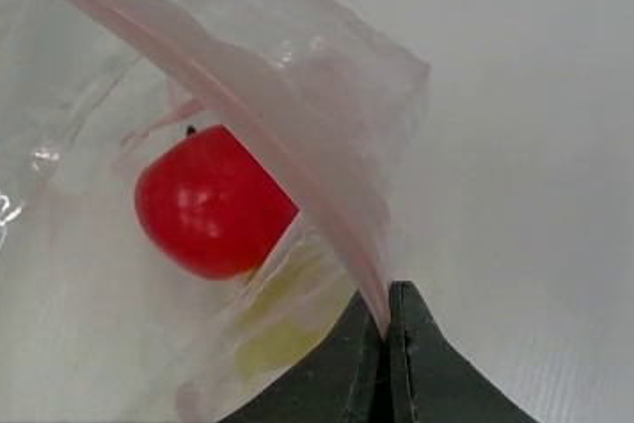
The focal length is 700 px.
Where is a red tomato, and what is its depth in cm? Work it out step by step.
Position in the image: (213, 212)
Edges: (162, 155), (259, 261)
Size in the image = √((259 − 162)² + (261 − 155)²) = 144 px
Physical size ≈ 6.8 cm
Depth = focal length × physical size ÷ size in the image = 700 × 6.8 ÷ 144 = 33.1 cm
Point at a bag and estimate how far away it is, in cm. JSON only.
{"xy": [11, 297], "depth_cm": 38.1}
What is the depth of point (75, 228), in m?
0.389
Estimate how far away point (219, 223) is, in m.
0.321
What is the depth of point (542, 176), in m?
0.402
